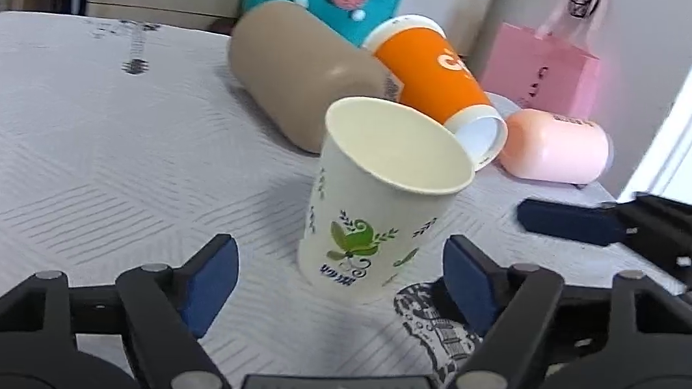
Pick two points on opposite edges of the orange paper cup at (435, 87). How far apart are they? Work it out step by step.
Real span ≈ 14.8 cm
Endpoints: (389, 20), (488, 163)
Span in the image = √((488 - 389)² + (163 - 20)²) = 174 px
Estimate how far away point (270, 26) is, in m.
0.325
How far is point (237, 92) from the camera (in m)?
0.358
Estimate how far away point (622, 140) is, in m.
0.878
